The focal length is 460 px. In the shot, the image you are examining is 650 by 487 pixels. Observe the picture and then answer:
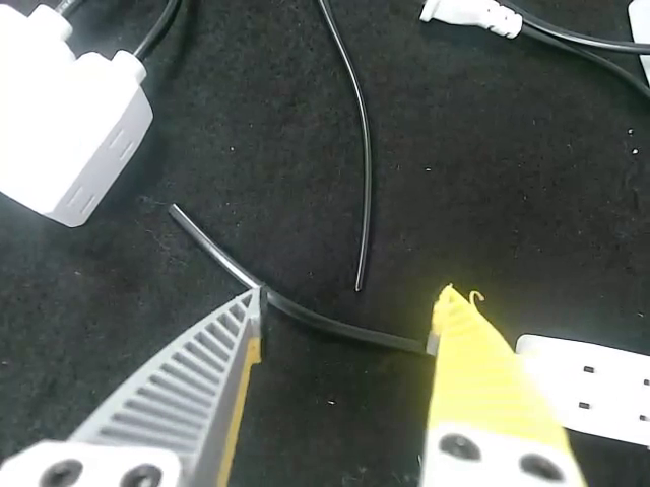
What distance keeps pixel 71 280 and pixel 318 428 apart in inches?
3.77

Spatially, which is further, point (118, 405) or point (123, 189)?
point (123, 189)

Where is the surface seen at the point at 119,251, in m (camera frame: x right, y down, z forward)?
(-0.065, 0.005, 0.156)

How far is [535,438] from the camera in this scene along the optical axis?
0.236 feet

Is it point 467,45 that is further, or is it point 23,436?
point 467,45

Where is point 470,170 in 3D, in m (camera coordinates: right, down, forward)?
(0.061, -0.025, 0.178)

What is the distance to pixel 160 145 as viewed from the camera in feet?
0.54

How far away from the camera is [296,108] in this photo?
0.17m

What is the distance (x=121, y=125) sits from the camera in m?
0.14

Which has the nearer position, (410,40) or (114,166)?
(114,166)

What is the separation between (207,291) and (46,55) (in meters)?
0.09

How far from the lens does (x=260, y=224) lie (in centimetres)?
16.3

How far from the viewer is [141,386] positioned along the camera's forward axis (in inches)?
3.52

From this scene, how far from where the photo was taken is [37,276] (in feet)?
0.50

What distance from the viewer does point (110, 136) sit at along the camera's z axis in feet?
0.45

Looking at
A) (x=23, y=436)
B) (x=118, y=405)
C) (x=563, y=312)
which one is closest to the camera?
(x=118, y=405)

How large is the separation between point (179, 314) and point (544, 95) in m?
0.16

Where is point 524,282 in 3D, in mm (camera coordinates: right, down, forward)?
(80, 17, 174)

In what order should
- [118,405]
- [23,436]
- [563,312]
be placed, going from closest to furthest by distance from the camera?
[118,405]
[23,436]
[563,312]

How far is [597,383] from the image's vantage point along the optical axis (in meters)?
0.15

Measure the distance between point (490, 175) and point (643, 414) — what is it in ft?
0.32

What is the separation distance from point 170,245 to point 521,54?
6.17 inches

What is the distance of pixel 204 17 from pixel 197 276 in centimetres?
9.6
